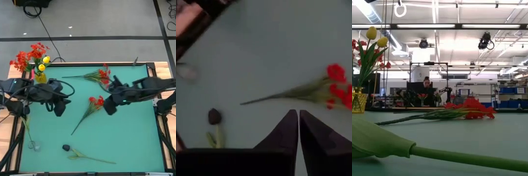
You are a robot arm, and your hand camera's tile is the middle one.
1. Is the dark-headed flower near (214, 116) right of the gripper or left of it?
The dark-headed flower near (214, 116) is positioned to the gripper's left.
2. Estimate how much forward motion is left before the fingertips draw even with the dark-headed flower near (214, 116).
Looking down the gripper's axis, the fingertips are behind the dark-headed flower near (214, 116) by 288 mm.
